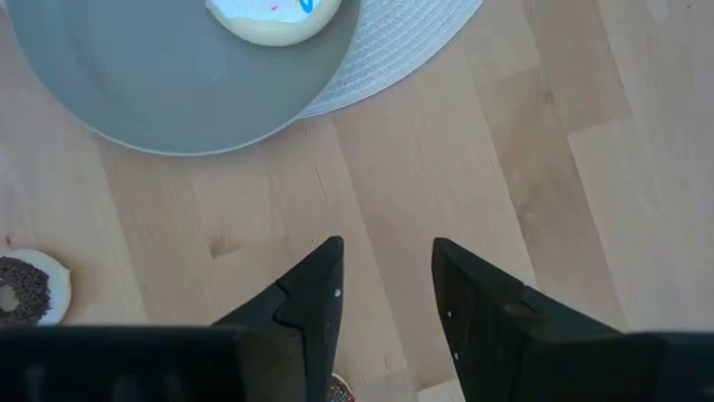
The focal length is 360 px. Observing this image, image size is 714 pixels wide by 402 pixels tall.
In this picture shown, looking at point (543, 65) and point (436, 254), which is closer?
point (436, 254)

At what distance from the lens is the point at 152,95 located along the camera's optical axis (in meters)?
0.208

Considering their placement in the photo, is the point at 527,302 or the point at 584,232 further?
the point at 584,232

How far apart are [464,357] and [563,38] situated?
0.780 ft

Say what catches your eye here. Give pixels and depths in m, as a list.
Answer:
- grey plate (146, 102): 0.207 m

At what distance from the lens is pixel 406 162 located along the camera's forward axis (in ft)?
0.741

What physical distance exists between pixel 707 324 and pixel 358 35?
29.0 cm

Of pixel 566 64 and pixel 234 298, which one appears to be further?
pixel 566 64

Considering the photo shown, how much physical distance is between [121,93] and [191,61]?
43mm

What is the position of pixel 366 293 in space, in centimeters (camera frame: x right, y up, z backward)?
(0.6, -5.6, -22.0)

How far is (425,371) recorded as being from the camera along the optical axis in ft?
0.718

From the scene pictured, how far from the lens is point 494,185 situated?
0.228 m

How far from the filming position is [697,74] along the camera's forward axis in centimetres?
23.9

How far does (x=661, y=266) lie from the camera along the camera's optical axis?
0.231 m

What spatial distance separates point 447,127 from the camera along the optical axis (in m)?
0.229

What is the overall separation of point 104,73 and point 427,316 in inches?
9.35

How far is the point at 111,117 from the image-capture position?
200 mm

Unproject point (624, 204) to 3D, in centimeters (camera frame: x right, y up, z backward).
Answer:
(17.4, -0.3, -23.2)
